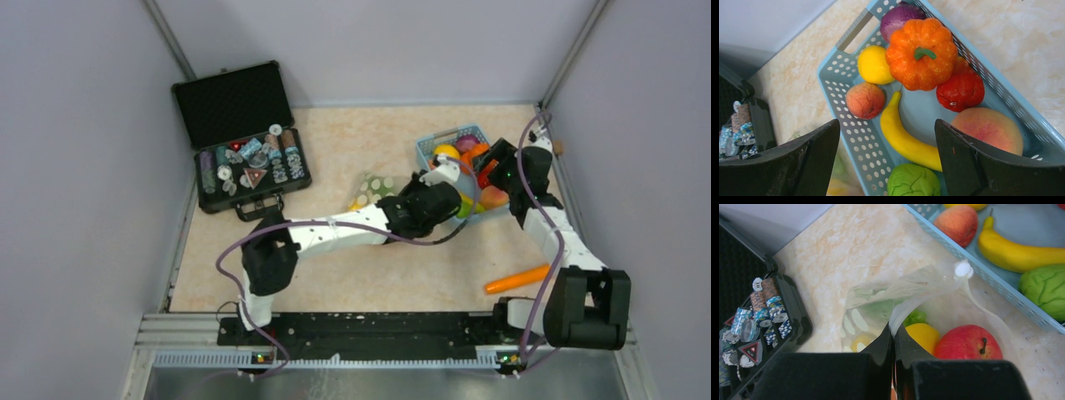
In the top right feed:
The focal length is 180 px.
How wide is the orange pumpkin at (922,53), so I know how far to open the claw in centimeters? Format: JSON Answer: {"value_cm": 7.5}
Say the depth of the green cabbage at (914,181). I need it in centimeters. Format: JSON Answer: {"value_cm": 21.6}
